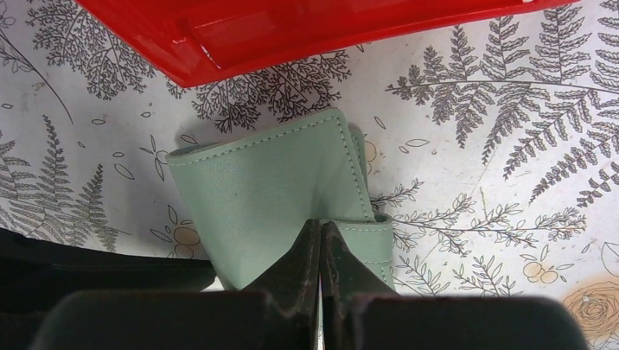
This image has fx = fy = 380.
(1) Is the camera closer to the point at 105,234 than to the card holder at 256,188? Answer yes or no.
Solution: No
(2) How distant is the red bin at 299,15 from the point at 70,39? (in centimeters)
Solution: ~10.0 cm
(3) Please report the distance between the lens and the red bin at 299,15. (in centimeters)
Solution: ~9.9 cm
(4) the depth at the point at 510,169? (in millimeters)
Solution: ~156 mm
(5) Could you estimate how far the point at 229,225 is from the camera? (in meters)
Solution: ~0.158 m
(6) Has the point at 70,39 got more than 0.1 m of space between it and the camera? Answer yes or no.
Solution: Yes
